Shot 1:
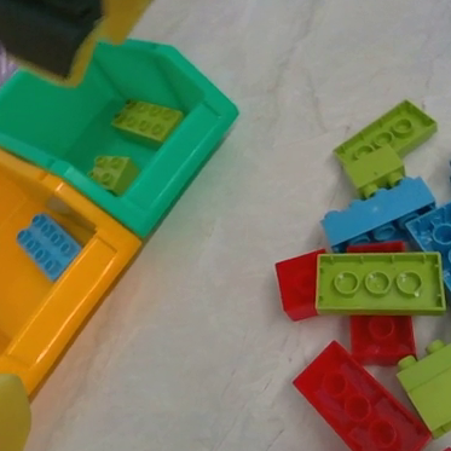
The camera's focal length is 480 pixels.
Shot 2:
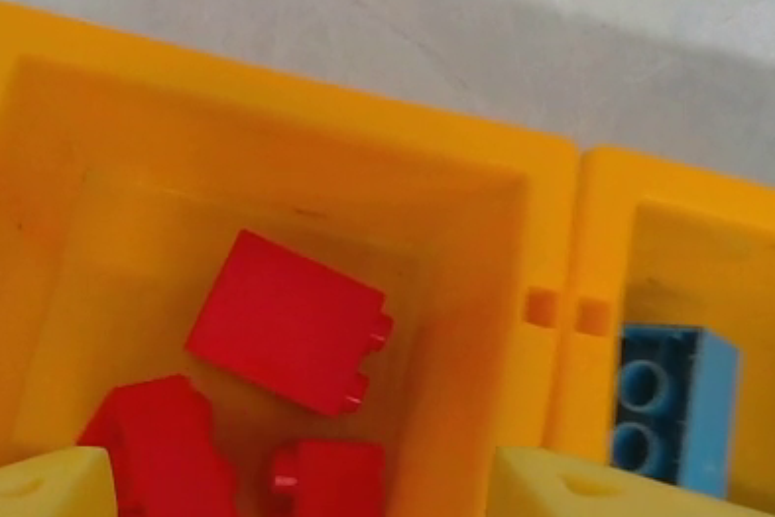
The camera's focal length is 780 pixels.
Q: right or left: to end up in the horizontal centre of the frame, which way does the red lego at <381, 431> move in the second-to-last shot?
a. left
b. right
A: a.
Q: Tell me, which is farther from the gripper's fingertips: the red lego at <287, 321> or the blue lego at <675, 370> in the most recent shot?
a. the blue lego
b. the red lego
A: a.
